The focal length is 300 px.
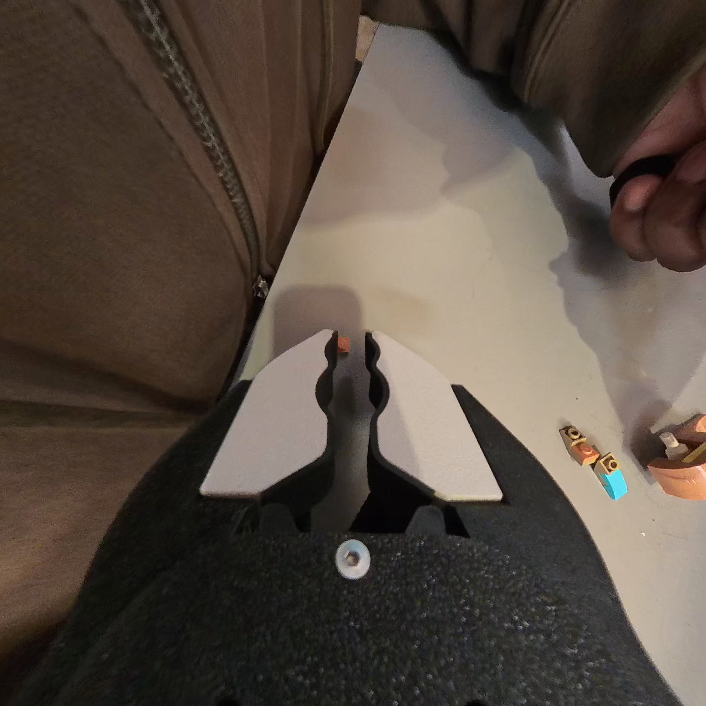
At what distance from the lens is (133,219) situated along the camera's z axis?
0.065 metres

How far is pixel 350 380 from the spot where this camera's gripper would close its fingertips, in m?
0.027

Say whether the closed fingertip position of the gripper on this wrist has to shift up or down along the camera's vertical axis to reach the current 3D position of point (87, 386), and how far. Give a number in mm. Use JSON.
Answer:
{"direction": "down", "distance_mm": 16}

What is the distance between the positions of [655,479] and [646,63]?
0.188 metres

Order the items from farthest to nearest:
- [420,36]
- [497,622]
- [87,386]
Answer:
[420,36]
[87,386]
[497,622]

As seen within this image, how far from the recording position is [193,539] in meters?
0.055

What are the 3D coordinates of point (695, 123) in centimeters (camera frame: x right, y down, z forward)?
(13.5, -9.1, 11.7)

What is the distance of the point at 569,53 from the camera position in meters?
0.136

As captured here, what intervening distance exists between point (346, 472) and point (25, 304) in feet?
0.434

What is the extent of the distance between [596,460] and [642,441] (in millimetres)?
30

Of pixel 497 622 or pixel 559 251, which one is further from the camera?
pixel 559 251

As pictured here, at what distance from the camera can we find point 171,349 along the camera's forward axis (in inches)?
3.58

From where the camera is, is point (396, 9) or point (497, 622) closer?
point (497, 622)

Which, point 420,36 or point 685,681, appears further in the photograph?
point 420,36

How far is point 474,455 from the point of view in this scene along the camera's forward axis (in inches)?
2.87

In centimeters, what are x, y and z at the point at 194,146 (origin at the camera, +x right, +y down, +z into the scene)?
(-3.9, -5.1, 7.4)

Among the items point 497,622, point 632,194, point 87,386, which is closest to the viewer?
point 497,622

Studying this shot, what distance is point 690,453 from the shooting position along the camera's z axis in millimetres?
142

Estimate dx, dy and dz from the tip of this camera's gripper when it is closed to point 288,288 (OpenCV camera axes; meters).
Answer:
(-0.035, -0.027, 0.020)

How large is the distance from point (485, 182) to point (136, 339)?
19.5cm

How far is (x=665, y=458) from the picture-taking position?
14.6 centimetres

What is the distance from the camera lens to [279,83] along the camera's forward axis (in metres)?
0.106

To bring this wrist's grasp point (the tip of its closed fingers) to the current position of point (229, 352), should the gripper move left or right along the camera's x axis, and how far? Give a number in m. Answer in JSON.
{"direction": "left", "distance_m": 0.054}

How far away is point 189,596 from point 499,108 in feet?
0.865

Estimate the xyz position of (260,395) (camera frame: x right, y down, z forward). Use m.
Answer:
(-0.028, 0.013, 0.089)

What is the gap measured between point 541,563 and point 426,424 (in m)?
0.036

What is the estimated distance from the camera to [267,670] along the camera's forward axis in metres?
0.039
